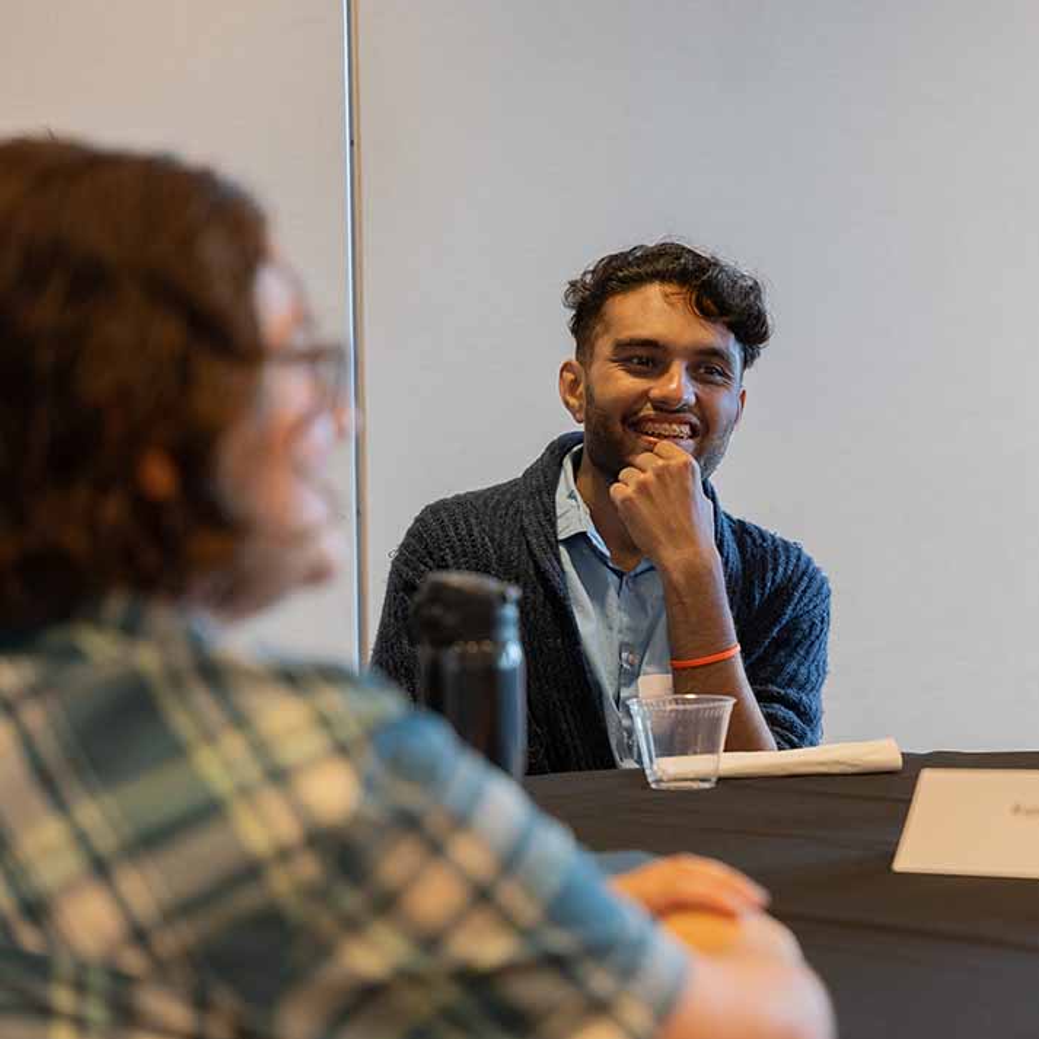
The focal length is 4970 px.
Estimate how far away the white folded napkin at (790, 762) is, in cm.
446.8
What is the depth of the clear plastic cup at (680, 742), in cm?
441.7
